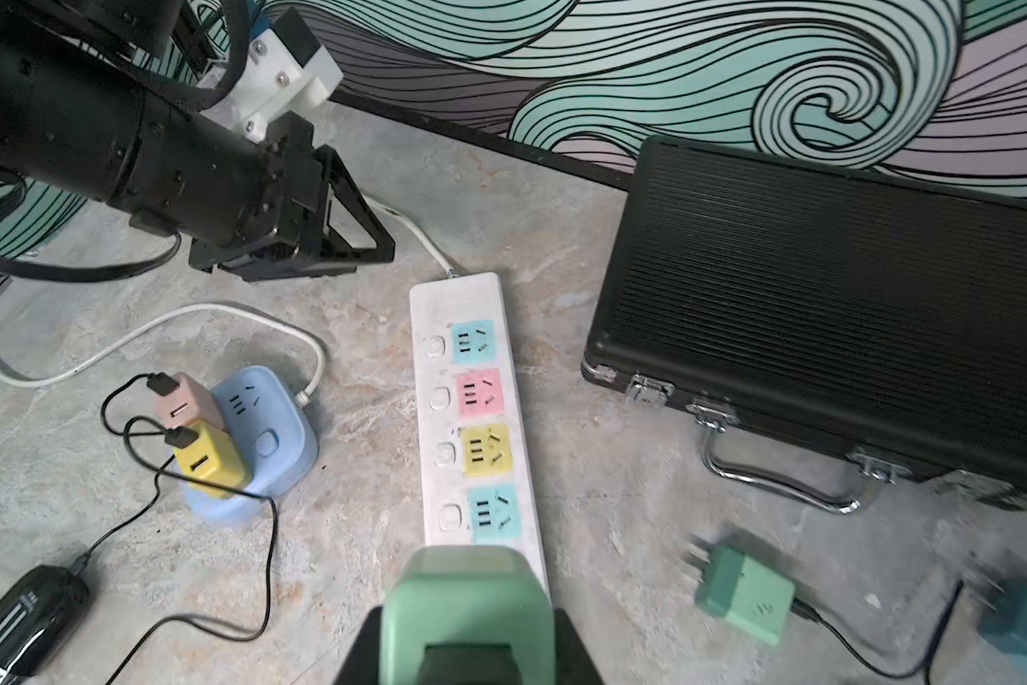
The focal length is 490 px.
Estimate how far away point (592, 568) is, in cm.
35.0
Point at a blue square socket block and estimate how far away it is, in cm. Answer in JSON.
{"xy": [268, 428], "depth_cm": 38.2}
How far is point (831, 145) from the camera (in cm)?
40.2
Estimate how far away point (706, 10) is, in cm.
37.3
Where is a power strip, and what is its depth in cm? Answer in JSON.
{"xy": [478, 492], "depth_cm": 34.9}
